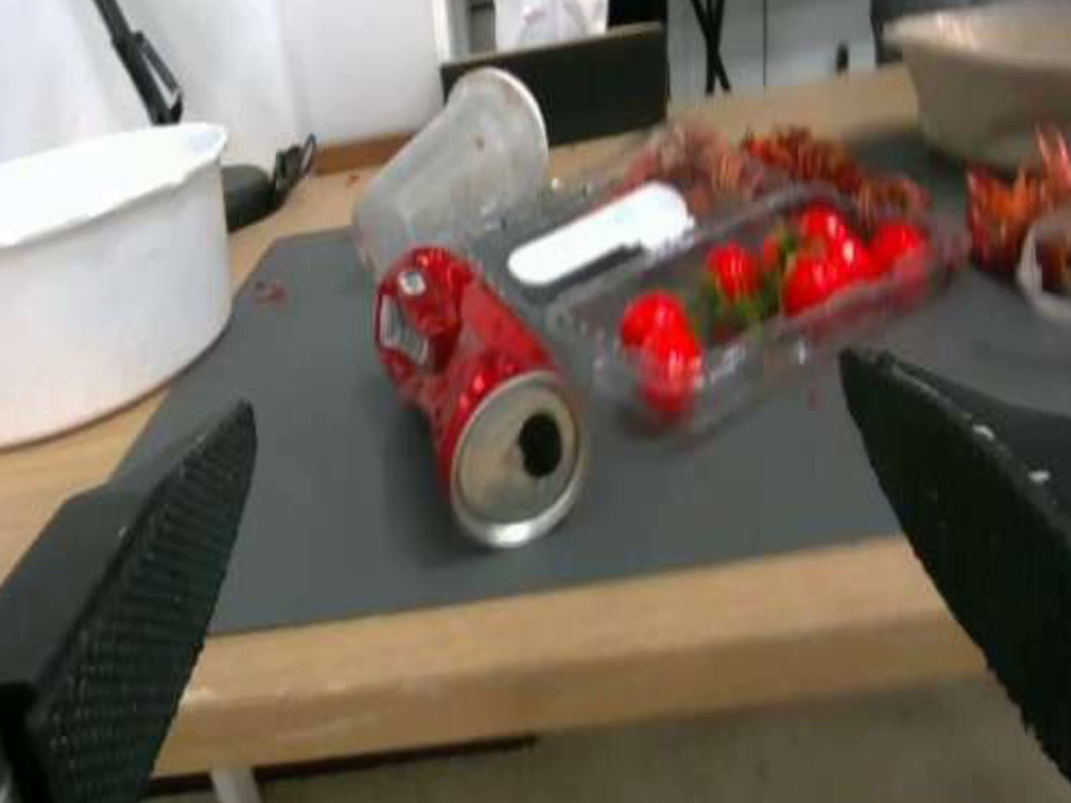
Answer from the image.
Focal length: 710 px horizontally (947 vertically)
What is the length of the crushed red drink can at its widest or tallest, whichever is longer, in cm? Round it. Spell it out.
Answer:
thirteen centimetres
Determine the physical width of the crushed red drink can. [cm] Round it. Spell it out.
Answer:
five centimetres
distance camera the crushed red drink can
[cm] Round it. Spell it out.
Answer:
twenty-six centimetres
